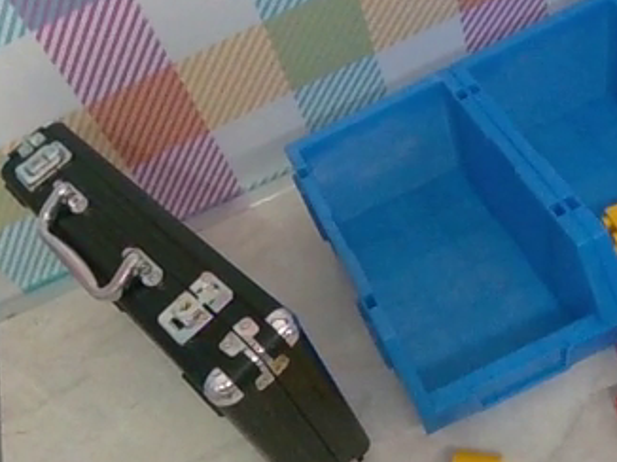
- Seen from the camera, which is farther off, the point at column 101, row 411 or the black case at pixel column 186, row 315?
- the point at column 101, row 411
